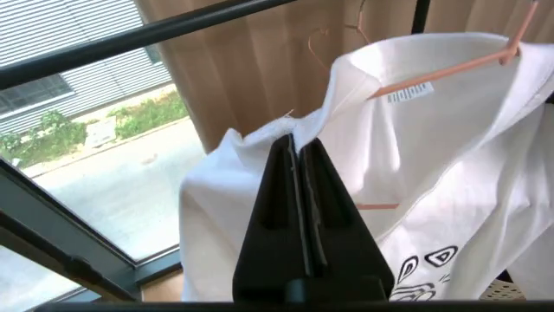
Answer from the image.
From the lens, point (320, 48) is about 27 in away.
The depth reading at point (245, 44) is 23 in.
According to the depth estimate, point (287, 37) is 24 in from the camera.
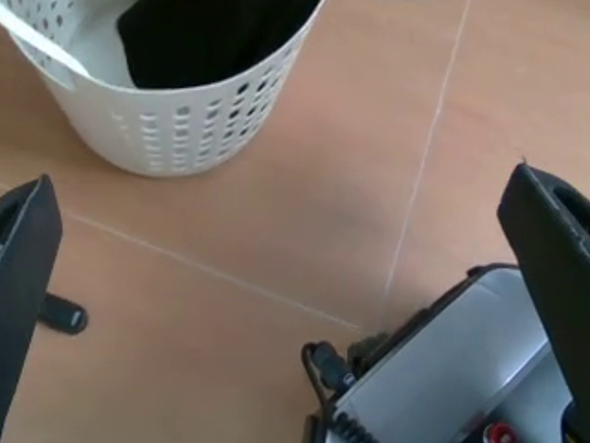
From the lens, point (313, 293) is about 34 in away.
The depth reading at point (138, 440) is 29 in.
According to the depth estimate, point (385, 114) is 39 in from the camera.
